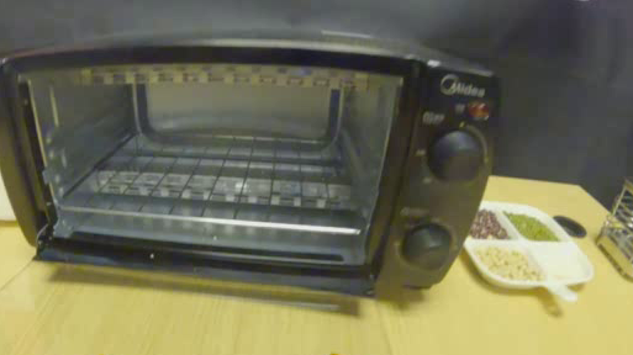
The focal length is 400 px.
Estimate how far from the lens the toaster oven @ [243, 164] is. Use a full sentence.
From the lens, the toaster oven @ [243, 164] is about 402mm away.
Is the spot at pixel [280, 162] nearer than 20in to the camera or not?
yes
